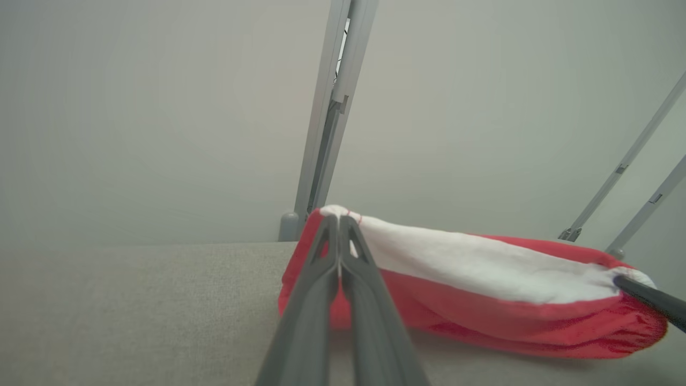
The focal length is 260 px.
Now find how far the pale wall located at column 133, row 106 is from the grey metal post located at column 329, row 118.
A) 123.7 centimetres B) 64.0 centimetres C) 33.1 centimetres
C) 33.1 centimetres
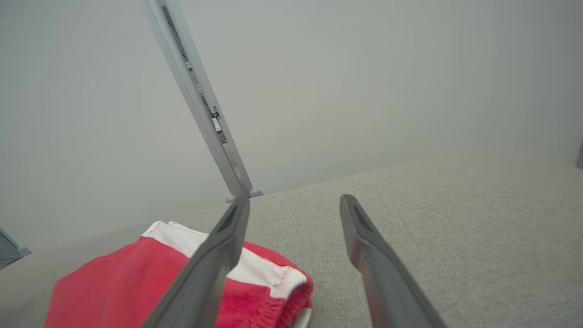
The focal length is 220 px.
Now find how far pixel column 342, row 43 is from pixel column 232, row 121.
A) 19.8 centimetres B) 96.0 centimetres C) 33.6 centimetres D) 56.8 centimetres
C) 33.6 centimetres
